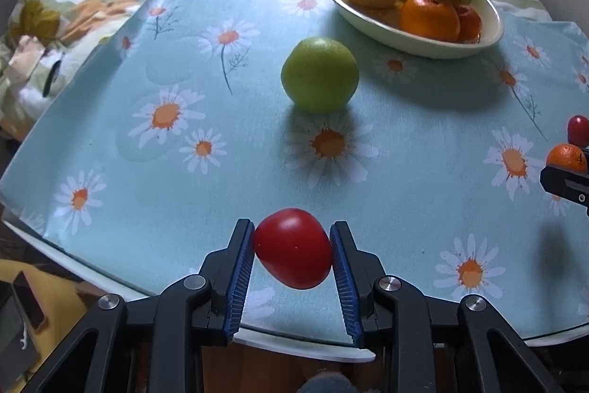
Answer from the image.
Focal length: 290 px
### If pixel size alone were used to judge real size, would that method overestimate or underestimate the small red tomato located at x=290, y=243 relative to the green apple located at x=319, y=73?
[A] underestimate [B] overestimate
[B] overestimate

### If the camera focused exactly on the green apple, would the small red tomato located at x=290, y=243 be blurred because it lies behind the focus or in front of the focus?
[A] behind the focus [B] in front of the focus
[B] in front of the focus

